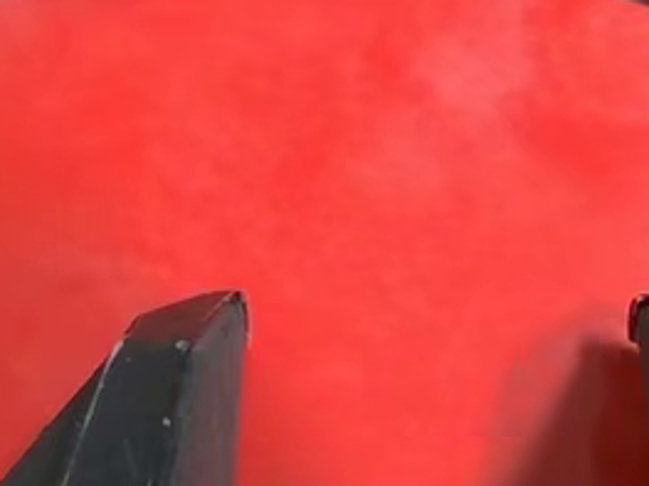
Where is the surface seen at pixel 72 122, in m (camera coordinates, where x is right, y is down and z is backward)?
(-0.033, -0.016, -0.129)

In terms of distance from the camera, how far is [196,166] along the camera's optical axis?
0.411 ft

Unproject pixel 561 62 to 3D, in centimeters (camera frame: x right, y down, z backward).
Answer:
(3.3, -2.5, -13.3)

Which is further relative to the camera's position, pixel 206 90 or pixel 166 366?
pixel 206 90

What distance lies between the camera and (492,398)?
0.352ft

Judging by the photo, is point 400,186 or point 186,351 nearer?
point 186,351

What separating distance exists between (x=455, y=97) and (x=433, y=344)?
0.122 feet

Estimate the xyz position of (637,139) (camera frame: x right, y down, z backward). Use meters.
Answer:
(0.041, -0.014, -0.126)

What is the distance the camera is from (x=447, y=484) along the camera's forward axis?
0.334 ft

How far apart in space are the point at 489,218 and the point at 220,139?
1.43 inches

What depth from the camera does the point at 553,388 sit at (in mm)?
108

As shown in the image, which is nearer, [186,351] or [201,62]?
[186,351]

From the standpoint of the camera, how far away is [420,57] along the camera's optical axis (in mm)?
134

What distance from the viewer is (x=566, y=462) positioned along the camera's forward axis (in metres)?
0.103

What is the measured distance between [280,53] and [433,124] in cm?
2.4

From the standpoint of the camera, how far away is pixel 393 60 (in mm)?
134

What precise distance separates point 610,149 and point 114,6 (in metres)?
0.072

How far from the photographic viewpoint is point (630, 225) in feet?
0.391

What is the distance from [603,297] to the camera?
4.49 inches
